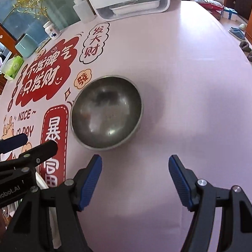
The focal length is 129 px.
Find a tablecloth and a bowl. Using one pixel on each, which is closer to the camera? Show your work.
Tablecloth: at (187, 78), depth ≈ 21.9 cm
Bowl: at (106, 112), depth ≈ 19.3 cm
Comparison: 19.3 < 21.9
Answer: bowl
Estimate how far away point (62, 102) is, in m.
0.271
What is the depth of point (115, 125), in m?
0.185
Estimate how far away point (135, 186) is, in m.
0.184
